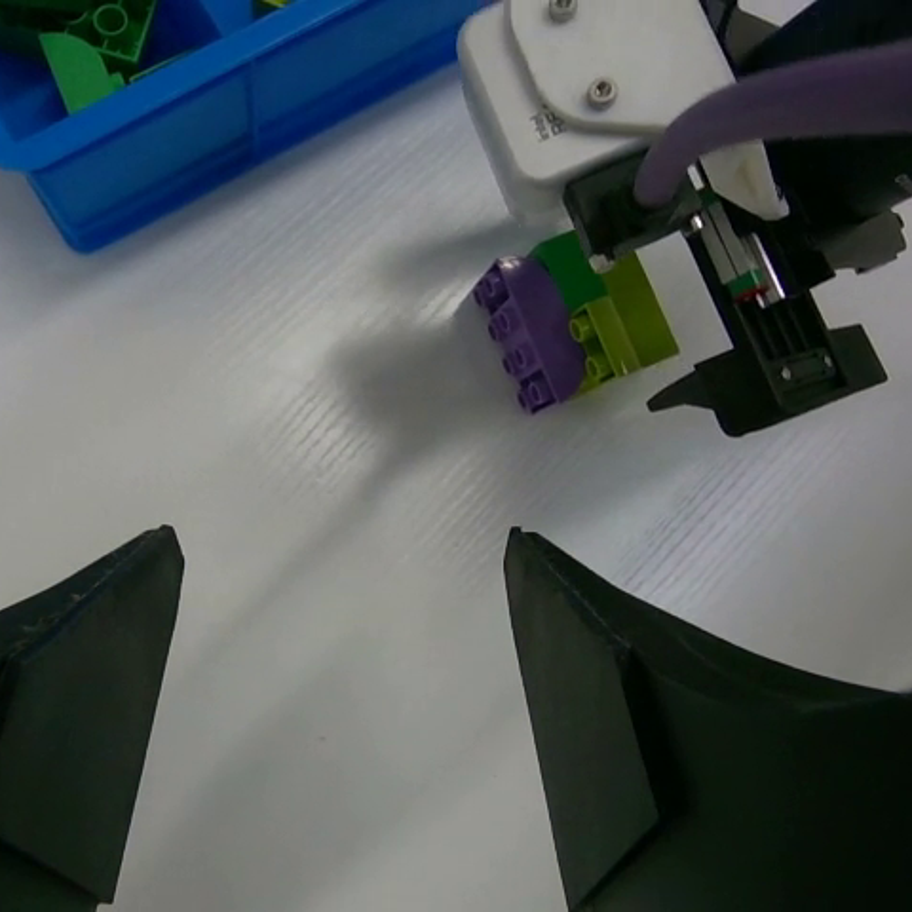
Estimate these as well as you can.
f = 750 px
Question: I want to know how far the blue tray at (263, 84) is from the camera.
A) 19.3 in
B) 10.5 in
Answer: B

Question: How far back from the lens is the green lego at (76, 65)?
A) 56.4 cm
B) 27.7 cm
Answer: B

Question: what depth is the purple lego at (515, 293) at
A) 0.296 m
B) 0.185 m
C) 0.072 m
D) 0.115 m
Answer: A

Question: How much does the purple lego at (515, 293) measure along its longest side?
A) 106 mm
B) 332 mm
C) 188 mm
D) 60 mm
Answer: D

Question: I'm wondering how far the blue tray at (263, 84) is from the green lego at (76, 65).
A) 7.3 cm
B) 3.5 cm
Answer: A

